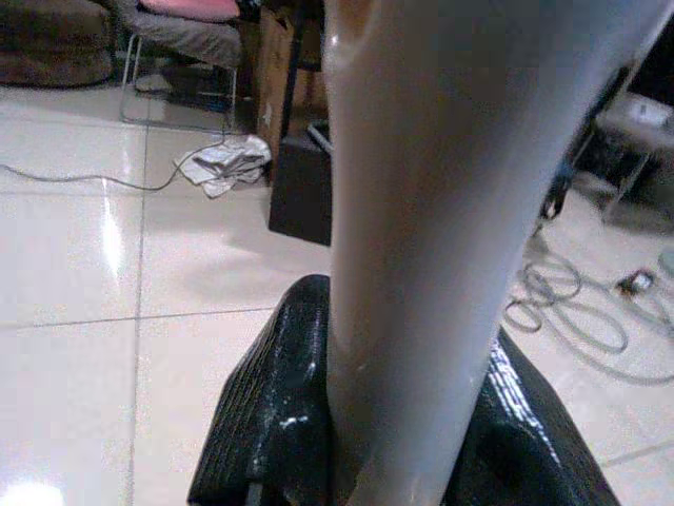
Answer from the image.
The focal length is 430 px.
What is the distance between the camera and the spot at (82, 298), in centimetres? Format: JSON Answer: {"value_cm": 91.4}
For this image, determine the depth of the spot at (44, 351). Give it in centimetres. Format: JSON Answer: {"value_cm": 80.8}
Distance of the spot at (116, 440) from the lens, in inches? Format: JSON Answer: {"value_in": 28.2}
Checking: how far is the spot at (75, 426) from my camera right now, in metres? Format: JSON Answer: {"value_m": 0.721}
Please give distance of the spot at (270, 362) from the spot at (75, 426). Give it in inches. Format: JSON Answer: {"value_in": 33.0}
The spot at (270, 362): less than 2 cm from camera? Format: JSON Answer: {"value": false}
